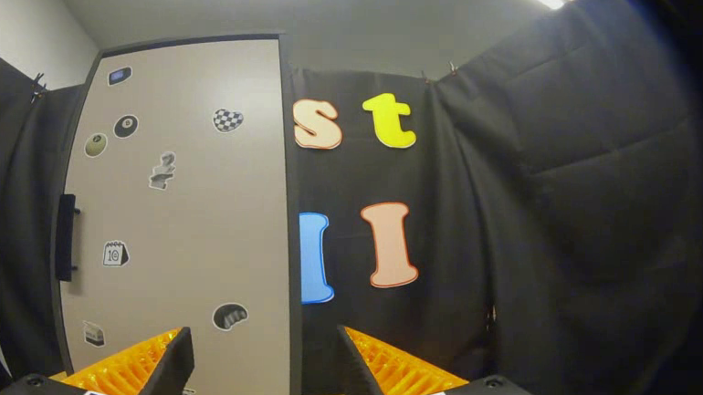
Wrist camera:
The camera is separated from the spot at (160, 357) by 89 millimeters.
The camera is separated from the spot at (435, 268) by 894 millimeters.
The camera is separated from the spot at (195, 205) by 347 millimeters.
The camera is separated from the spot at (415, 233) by 957 millimeters.
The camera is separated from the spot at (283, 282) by 352 millimeters.
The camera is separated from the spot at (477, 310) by 762 millimeters.
